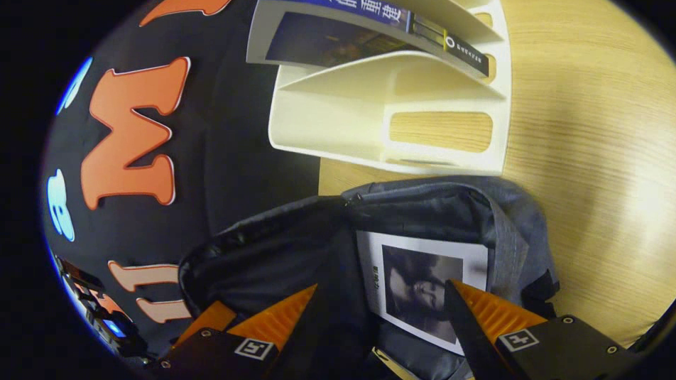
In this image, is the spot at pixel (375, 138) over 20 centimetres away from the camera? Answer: yep
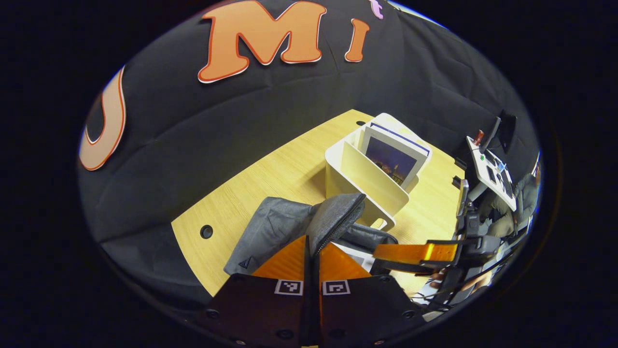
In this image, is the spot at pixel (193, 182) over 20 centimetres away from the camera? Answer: yep
